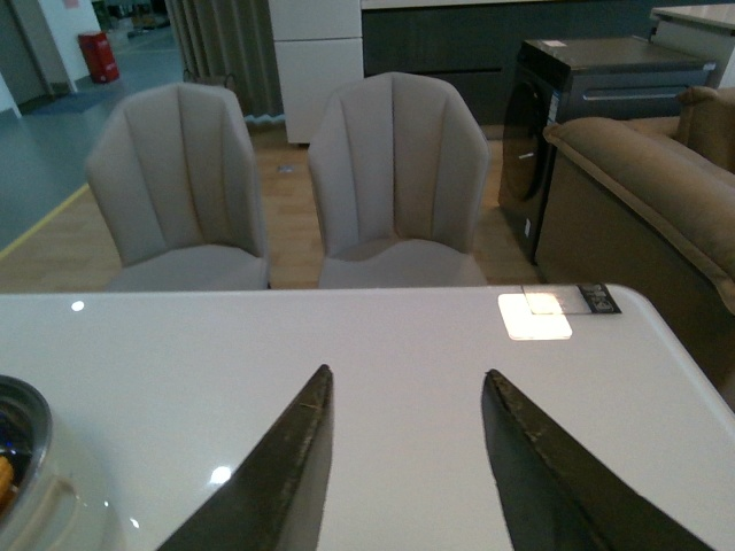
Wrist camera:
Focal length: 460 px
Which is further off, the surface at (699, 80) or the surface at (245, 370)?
the surface at (699, 80)
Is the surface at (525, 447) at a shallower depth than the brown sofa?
yes
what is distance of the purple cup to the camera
No purple cup in view, so I can't say.
